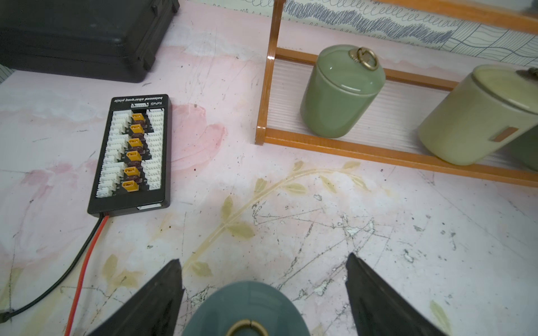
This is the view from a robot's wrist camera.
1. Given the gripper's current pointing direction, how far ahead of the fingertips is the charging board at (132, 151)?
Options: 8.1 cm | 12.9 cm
12.9 cm
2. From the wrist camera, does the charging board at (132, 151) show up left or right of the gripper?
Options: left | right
left
